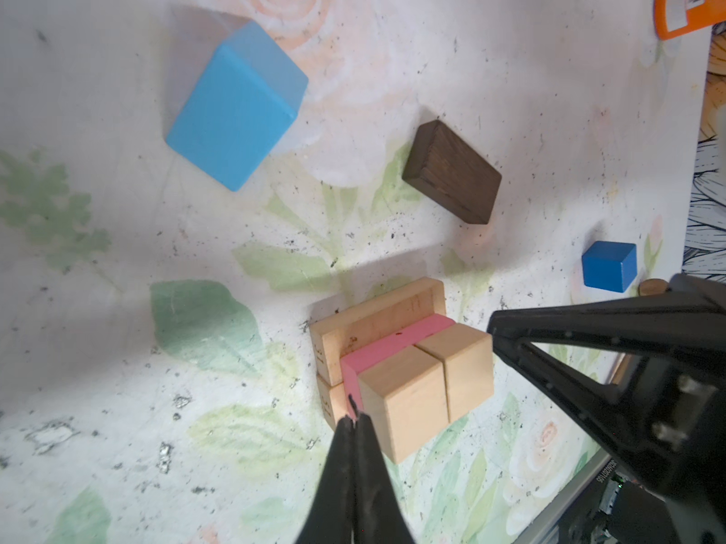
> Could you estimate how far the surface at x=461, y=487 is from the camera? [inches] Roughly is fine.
It's roughly 9in from the lens.
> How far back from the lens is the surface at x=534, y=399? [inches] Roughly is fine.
It's 11in away.
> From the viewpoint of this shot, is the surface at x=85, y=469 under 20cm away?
yes
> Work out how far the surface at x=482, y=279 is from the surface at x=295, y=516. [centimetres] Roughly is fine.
17cm
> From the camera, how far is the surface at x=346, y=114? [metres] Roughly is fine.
Depth: 0.14m.
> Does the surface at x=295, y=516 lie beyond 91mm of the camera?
yes
